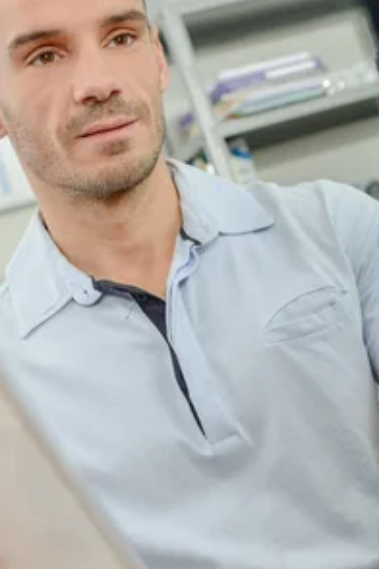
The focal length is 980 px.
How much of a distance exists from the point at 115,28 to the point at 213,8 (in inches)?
33.8

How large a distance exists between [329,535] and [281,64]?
4.48 feet

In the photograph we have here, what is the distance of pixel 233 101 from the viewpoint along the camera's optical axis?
2.10 meters

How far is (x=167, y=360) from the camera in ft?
3.63

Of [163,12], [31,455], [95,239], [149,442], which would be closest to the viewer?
[31,455]

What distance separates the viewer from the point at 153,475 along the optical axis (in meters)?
1.05

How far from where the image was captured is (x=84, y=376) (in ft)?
3.68

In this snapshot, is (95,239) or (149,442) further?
(95,239)

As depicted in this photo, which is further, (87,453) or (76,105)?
(76,105)

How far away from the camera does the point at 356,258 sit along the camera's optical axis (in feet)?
4.04

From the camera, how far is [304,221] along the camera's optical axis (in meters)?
1.26

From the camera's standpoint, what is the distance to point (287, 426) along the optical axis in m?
1.10

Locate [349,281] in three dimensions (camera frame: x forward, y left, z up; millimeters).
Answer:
(1192, -191, 3)

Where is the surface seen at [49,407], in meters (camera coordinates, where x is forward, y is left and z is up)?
(1.11, 0.16, -0.14)

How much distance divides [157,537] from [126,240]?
411 millimetres

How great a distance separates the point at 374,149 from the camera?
244cm

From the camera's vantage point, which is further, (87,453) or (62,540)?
(87,453)

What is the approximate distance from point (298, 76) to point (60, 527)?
175 cm

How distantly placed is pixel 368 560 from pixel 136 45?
2.43ft

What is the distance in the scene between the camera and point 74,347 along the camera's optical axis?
44.9 inches

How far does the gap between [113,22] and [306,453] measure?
25.0 inches

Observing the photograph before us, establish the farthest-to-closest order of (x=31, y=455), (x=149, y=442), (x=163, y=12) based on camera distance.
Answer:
(x=163, y=12) > (x=149, y=442) > (x=31, y=455)

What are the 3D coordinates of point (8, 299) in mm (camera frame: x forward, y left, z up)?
(1252, 232, -19)
